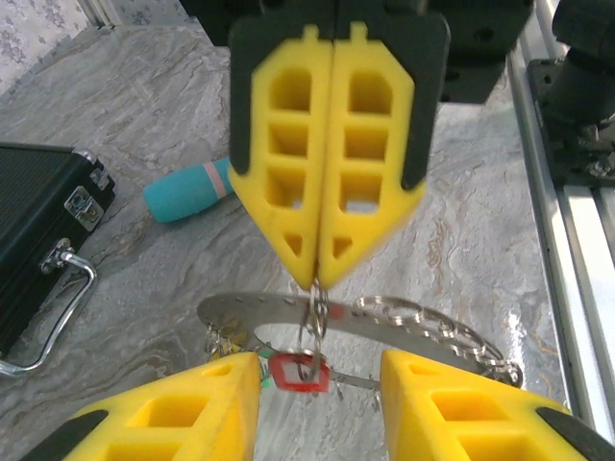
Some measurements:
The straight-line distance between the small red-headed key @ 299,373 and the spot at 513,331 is 21.2 centimeters.
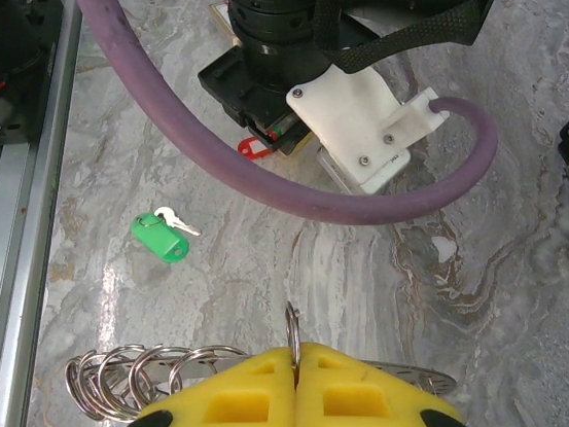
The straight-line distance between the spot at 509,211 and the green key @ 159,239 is 27.6 centimeters.
